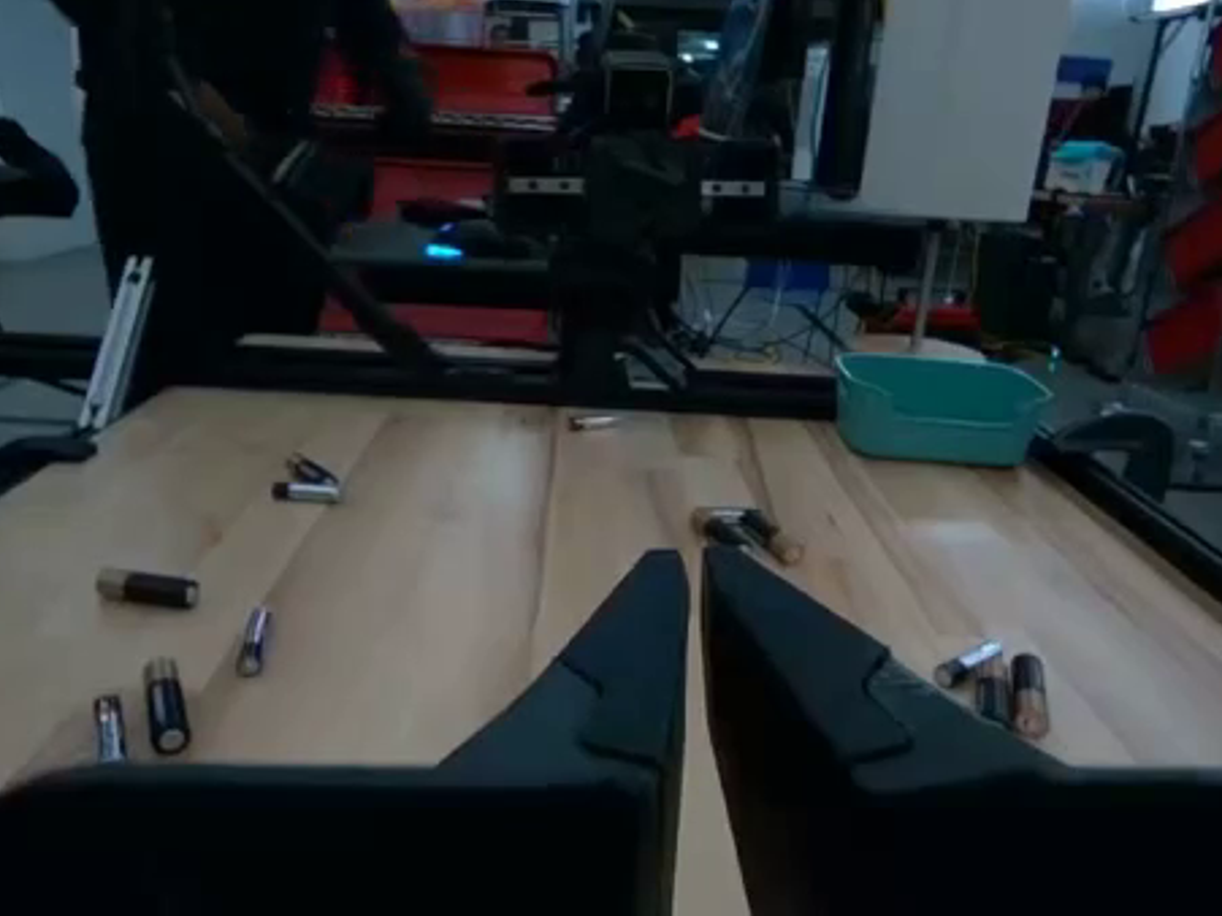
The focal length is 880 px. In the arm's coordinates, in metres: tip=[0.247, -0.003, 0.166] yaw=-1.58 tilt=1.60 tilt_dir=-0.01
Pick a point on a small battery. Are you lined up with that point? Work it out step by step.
Small battery: pixel (166, 703)
Where the gripper would land, going straight down: below the image
Gap right in the image ≈ -0.173 m
Gap up in the image ≈ 0.193 m
Image right, in the arm's axes = (cos(yaw), sin(yaw)) = (cos(-1.58), sin(-1.58)) = (-0.009, -1.000)
Image up, in the arm's axes = (-sin(yaw), cos(yaw)) = (1.000, -0.009)
Move = gap right × image right + gap up × image up = -0.173 × (-0.009, -1.000) + 0.193 × (1.000, -0.009) = (0.195, 0.171) m
Goal = tip + move = (0.247, -0.003) + (0.195, 0.171) = (0.442, 0.168) m
Length of the move = √(0.195² + 0.171²) = 0.259 m
Lined up (within 0.02 m)? 0.259 ≥ 0.02, so no
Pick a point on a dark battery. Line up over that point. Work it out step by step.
Dark battery: pixel (123, 586)
Where the gripper would land, going straight down: below the image
Gap right in the image ≈ -0.237 m
Gap up in the image ≈ 0.285 m
Image right, in the arm's axes = (cos(yaw), sin(yaw)) = (cos(-1.58), sin(-1.58)) = (-0.009, -1.000)
Image up, in the arm's axes = (-sin(yaw), cos(yaw)) = (1.000, -0.009)
Move = gap right × image right + gap up × image up = -0.237 × (-0.009, -1.000) + 0.285 × (1.000, -0.009) = (0.287, 0.234) m
Goal = tip + move = (0.247, -0.003) + (0.287, 0.234) = (0.534, 0.231) m
Length of the move = √(0.287² + 0.234²) = 0.370 m
Lined up to begin with (within 0.02 m)? 0.370 ≥ 0.02, so no
